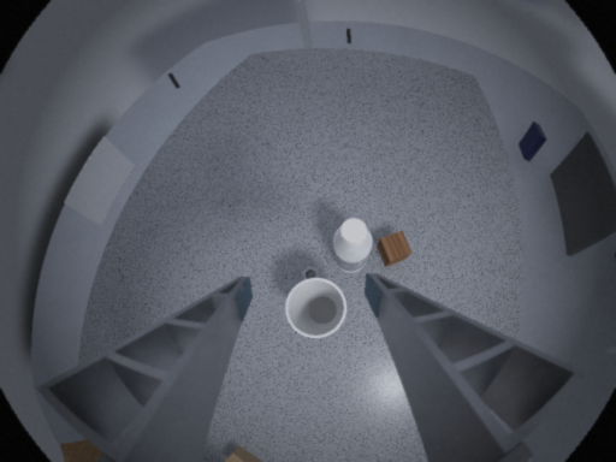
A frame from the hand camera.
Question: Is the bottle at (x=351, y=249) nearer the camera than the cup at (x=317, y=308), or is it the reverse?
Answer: bottle

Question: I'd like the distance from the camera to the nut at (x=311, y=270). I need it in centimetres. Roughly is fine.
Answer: 34

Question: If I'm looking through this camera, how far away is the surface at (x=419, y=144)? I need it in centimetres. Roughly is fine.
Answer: 42

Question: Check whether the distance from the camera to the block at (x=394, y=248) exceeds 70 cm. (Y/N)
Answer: N.

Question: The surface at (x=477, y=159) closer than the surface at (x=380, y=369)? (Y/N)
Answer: N.

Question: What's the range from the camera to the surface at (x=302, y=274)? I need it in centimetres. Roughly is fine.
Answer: 33

